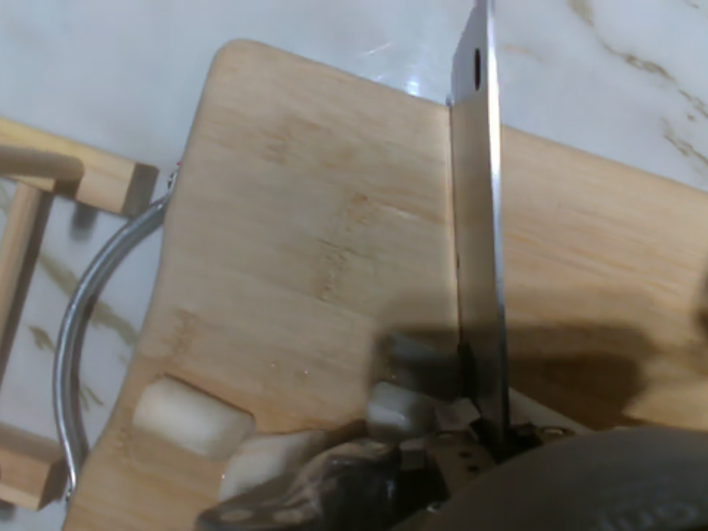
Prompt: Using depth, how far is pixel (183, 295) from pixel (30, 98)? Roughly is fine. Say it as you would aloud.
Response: ten centimetres

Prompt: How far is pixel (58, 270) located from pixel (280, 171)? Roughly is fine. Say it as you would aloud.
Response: ten centimetres

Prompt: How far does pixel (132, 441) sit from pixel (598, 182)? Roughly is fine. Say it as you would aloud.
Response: nineteen centimetres

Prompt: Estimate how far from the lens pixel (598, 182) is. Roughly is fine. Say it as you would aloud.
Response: twenty-three centimetres

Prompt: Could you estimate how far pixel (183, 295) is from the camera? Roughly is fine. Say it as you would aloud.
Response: twenty-four centimetres

